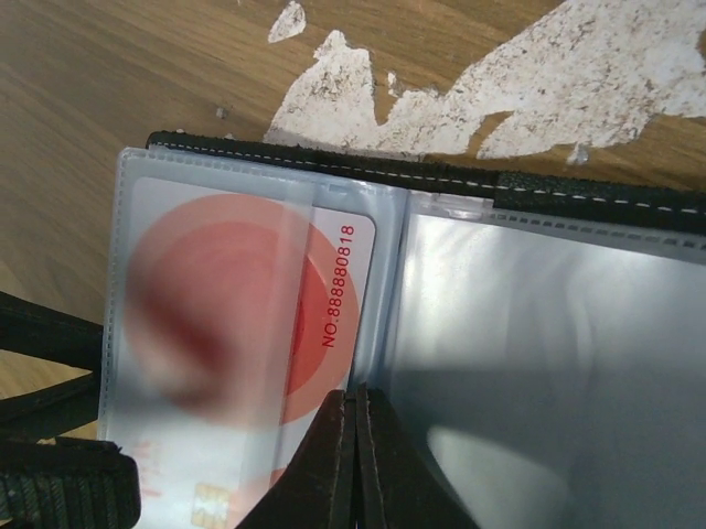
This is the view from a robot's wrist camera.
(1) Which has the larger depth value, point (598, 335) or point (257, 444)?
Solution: point (257, 444)
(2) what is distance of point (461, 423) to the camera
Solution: roughly 0.085 m
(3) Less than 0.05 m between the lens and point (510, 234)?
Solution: nope
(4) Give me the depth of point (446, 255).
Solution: roughly 0.084 m
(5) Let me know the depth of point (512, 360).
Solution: roughly 0.079 m
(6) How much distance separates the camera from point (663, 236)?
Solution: roughly 0.067 m
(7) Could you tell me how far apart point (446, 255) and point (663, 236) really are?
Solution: roughly 0.035 m
